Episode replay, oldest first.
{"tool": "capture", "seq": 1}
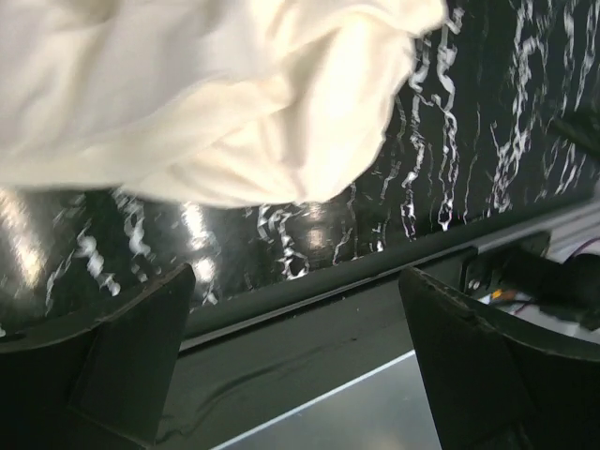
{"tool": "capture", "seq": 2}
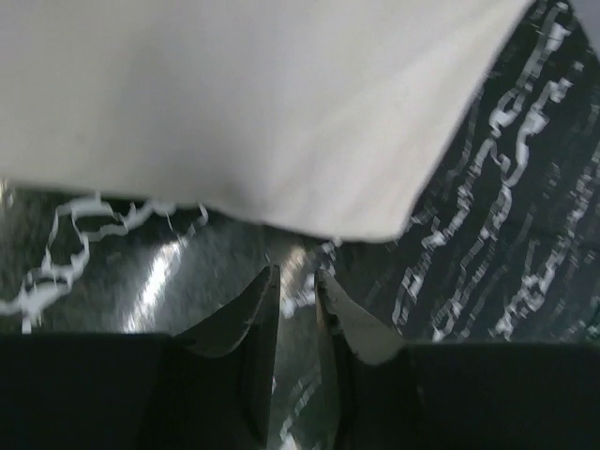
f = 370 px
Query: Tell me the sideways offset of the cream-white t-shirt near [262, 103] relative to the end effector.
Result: left by 17 mm
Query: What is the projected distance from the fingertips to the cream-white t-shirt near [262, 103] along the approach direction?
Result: approx. 71 mm
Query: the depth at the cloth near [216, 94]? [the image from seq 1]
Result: approx. 244 mm
